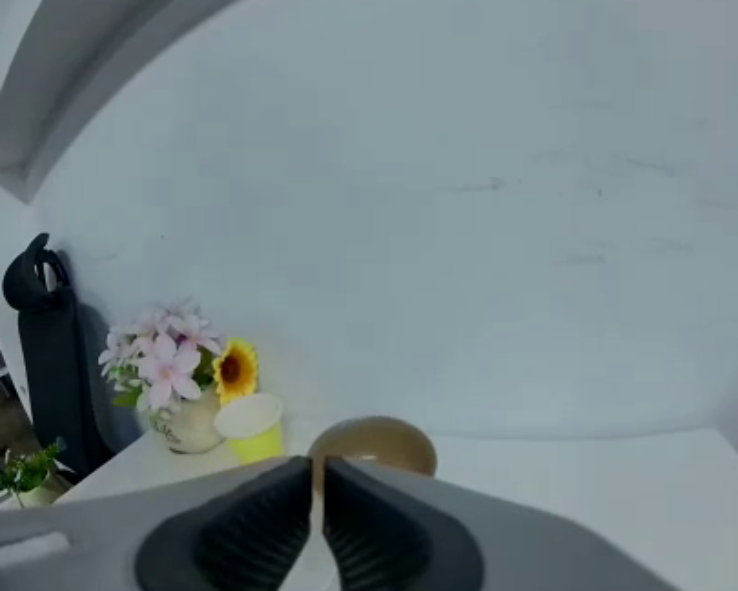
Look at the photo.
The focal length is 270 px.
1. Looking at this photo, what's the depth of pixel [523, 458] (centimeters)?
Approx. 24.8 cm
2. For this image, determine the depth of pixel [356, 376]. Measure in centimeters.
Approx. 31.8 cm
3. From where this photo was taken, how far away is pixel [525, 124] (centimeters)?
Approx. 21.7 cm
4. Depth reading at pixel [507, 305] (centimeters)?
Approx. 26.0 cm
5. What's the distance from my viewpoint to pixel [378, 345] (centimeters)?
Approx. 30.2 cm
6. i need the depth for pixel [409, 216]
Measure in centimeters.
Approx. 26.2 cm
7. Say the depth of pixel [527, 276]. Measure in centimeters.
Approx. 24.9 cm
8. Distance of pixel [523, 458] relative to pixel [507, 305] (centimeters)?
Approx. 16.0 cm
